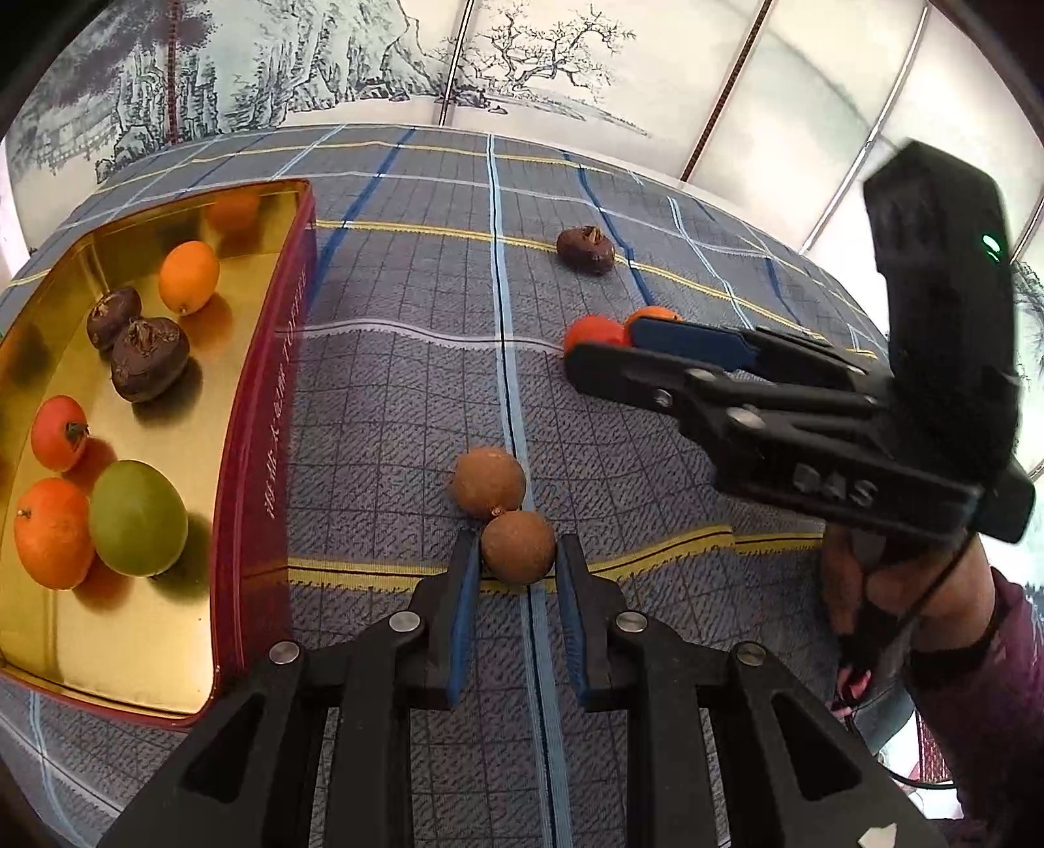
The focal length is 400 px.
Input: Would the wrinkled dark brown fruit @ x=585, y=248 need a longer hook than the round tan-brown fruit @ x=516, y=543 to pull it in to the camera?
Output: yes
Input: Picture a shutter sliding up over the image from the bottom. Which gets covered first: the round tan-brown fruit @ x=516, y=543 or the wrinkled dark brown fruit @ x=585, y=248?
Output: the round tan-brown fruit
